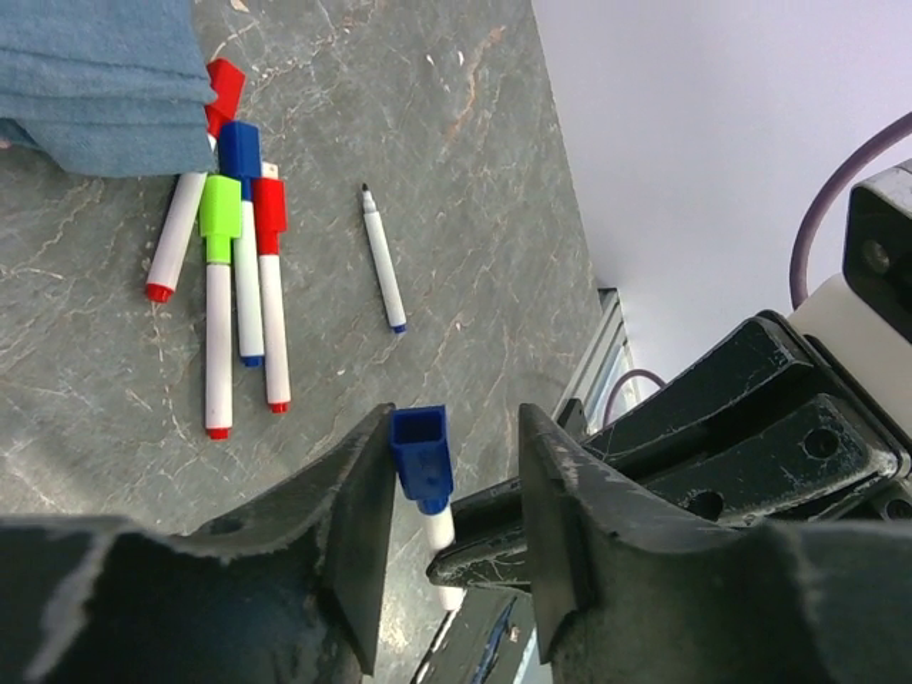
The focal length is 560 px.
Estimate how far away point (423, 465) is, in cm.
13.3
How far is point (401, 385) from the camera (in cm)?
33.9
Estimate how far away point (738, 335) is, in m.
0.167
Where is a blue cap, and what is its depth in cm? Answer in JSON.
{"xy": [419, 445], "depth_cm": 13.0}
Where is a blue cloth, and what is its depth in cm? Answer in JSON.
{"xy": [106, 91], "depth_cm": 16.6}
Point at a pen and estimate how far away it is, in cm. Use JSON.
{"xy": [372, 217], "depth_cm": 31.4}
